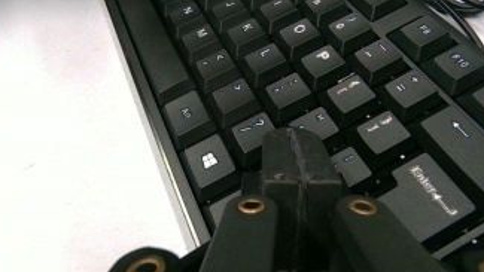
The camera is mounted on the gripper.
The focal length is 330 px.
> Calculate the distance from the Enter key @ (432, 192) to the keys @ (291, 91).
I'd say 2.3in.
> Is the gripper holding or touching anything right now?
It seems to be closed over the keyboard, holding nothing visible.
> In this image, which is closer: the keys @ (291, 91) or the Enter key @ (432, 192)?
The closer one is the Enter key.
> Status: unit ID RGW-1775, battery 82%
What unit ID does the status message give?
The unit ID is RGW-1775.
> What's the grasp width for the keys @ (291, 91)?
Looks like 0.7in.
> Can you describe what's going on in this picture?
A dark gripper with brass-coloured fasteners reaches in from the bottom of the view over a black computer keyboard. The keyboard lies at an angle on a white surface, and some dark cable is visible in the top right corner.
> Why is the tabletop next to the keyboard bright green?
It isn't green; it's white.
